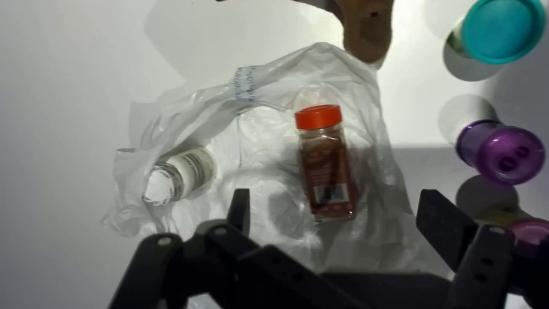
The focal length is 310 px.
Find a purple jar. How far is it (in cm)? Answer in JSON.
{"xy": [499, 152], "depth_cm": 23.8}
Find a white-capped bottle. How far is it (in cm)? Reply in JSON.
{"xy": [191, 169], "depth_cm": 30.9}
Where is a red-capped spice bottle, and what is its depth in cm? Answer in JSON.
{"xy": [328, 171], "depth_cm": 28.6}
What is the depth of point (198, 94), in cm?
33.6
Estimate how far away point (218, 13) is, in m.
0.321
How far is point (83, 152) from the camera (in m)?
0.408
